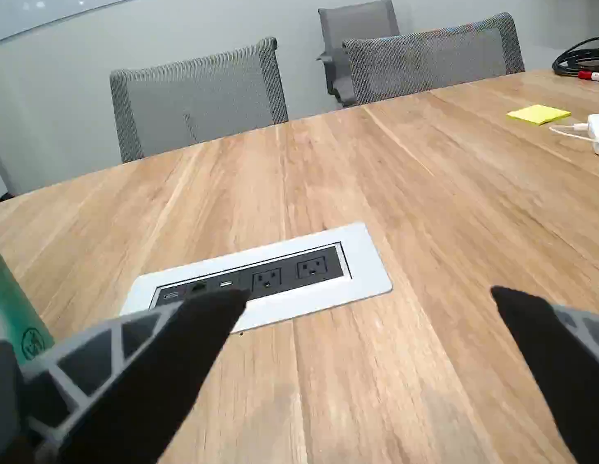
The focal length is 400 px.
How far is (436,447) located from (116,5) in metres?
2.677

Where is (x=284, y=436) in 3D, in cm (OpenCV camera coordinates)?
(-1.1, 12.3, 24.4)

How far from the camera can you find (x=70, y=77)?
92.07 inches

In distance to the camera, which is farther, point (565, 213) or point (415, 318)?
point (565, 213)

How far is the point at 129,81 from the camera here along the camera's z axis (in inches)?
39.99

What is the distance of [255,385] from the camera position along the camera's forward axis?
0.283m

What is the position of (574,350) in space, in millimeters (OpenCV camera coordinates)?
(53, 24, 69)

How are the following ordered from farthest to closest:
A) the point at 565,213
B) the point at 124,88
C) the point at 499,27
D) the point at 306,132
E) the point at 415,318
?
the point at 124,88 > the point at 499,27 > the point at 306,132 > the point at 565,213 > the point at 415,318

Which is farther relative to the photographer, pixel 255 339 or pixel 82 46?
pixel 82 46

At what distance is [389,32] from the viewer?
225.0cm

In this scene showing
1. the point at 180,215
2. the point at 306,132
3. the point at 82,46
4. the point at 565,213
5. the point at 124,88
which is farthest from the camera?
the point at 82,46

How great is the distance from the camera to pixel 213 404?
0.914 feet

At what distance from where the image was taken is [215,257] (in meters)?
0.444

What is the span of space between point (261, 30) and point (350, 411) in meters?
2.473

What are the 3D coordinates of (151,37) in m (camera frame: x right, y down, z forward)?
(-0.893, -1.127, 2.285)

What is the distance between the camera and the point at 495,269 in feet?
1.031

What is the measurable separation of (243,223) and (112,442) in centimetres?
43.0

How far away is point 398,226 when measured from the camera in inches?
16.15

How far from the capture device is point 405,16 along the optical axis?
224.1 cm

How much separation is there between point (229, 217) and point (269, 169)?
14.6 centimetres

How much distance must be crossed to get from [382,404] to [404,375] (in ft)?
0.083

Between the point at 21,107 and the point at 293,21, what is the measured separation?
5.759ft

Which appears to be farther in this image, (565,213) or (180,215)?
(180,215)
